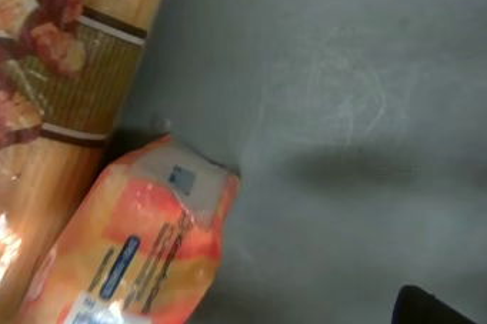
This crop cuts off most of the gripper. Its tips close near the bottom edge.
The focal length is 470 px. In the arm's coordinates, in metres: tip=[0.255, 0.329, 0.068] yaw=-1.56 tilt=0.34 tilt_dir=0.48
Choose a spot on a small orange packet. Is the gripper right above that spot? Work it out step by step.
Small orange packet: pixel (126, 274)
Spot straight below the gripper: (181, 306)
Gap right in the picture: about -0.012 m
Gap up in the picture: about 0.007 m
Picture right, in the arm's axes = (cos(yaw), sin(yaw)) = (cos(-1.56), sin(-1.56)) = (0.011, -1.000)
Picture up, in the arm's axes = (-sin(yaw), cos(yaw)) = (1.000, 0.011)
Move = gap right * picture right + gap up * picture up = -0.012 * (0.011, -1.000) + 0.007 * (1.000, 0.011) = (0.007, 0.012) m
New position = tip + move = (0.255, 0.329) + (0.007, 0.012) = (0.262, 0.341) m
Length of the move = sqrt(0.007^2 + 0.012^2) = 0.014 m
Lined up (within 0.02 m)? 0.014 < 0.02, so yes
